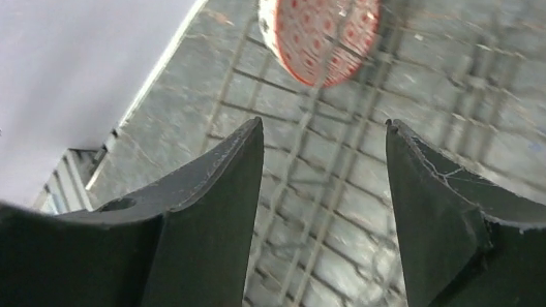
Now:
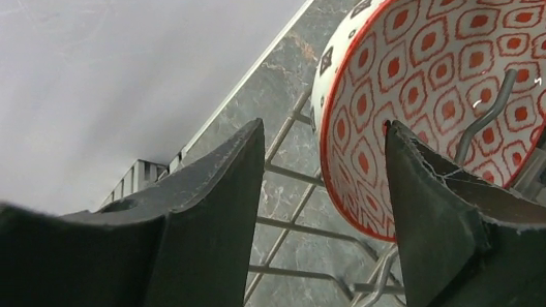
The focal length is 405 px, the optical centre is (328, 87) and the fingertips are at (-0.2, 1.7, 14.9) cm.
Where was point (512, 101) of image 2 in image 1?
[357, 11]
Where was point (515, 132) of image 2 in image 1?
[362, 28]
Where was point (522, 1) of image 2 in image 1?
out of view
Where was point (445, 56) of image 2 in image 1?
out of view
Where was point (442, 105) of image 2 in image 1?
[323, 22]
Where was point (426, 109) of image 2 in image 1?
[315, 25]
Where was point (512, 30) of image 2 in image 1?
out of view
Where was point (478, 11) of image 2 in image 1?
out of view
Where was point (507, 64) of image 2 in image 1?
out of view
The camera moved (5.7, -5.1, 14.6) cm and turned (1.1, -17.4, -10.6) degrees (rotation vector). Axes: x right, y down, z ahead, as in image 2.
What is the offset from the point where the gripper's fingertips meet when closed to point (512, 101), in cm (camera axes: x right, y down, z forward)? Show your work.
Same point in image 1: (357, 11)
Lens distortion: small
Without the rotation = (357, 11) rotated by (-1.1, 17.4, 10.6) degrees = (501, 33)
Disparity in y = 33 − 101 = -68 px
Pixels from centre = 33 − 87 = -54 px
Depth = (focal length × move down − pixels from centre × move ahead) / disparity = (405 × (-5.1) − (-54) × 14.6) / (-68) = (-2065.5 − (-788.4)) / (-68) = -1277.1 / (-68) = 18.8 cm
Right of the camera = (x − centre x) × depth / focal length = (512 − 328) × 18.8 / 405 = 8.5 cm
Down from the camera = (y − centre y) × depth / focal length = (101 − 87) × 18.8 / 405 = 0.6 cm
From the fingertips = (right, down, depth) − fingertips = (8.5, 0.6, 18.8) − (-0.2, 1.7, 14.9) = (8.7, -1.1, 3.9) cm
Between the fingers? no
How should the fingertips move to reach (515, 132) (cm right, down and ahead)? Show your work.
Same point in image 1: (362, 28)
Lens distortion: small
Without the rotation = (362, 28) rotated by (-1.1, 17.4, 10.6) degrees = (503, 51)
Disparity in y = 51 − 132 = -81 px
Pixels from centre = 51 − 87 = -36 px
Depth = (focal length × move down − pixels from centre × move ahead) / disparity = (405 × (-5.1) − (-36) × 14.6) / (-81) = (-2065.5 − (-525.6)) / (-81) = -1539.9 / (-81) = 19.0 cm
Right of the camera = (x − centre x) × depth / focal length = (515 − 328) × 19.0 / 405 = 8.8 cm
Down from the camera = (y − centre y) × depth / focal length = (132 − 87) × 19.0 / 405 = 2.1 cm
From the fingertips = (right, down, depth) − fingertips = (8.8, 2.1, 19.0) − (-0.2, 1.7, 14.9) = (9.0, 0.4, 4.1) cm
Between the fingers? no
